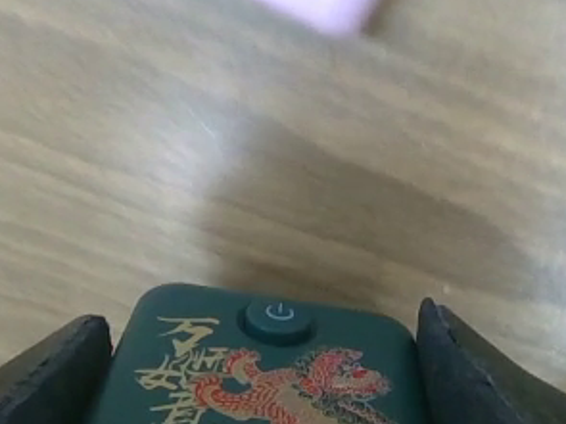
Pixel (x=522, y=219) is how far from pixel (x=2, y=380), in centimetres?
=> About 11.3 centimetres
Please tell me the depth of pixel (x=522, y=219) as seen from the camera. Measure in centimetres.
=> About 16.7 centimetres
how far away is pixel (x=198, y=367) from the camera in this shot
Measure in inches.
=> About 5.0 inches
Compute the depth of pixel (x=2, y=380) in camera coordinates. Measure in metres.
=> About 0.107 metres
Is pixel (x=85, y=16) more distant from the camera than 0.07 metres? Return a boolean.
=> True
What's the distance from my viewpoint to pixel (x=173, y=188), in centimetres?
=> About 18.0 centimetres
